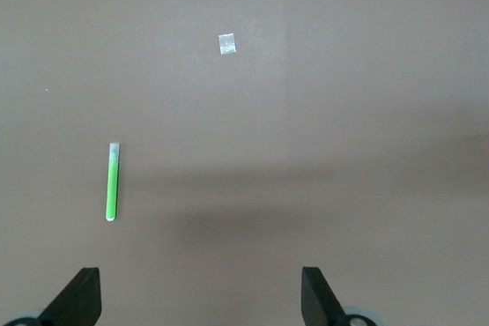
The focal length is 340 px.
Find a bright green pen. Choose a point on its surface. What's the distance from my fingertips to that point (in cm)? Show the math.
Where the fingertips would meet: at (201, 274), depth ≈ 16.4 cm
Bright green pen: at (115, 146), depth ≈ 56.3 cm
Forward = object depth − fingertip depth = 56.3 − 16.4 = 39.9 cm
Right of the fingertips ≈ -16.7 cm
Down from the fingertips ≈ -6.1 cm
Distance = √(forward² + right² + down²) = √(39.9² + (-16.7)² + (-6.1)²) = 43.7 cm
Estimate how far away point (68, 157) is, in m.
0.572
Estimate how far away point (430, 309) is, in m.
0.590
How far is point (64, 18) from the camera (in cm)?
53.6
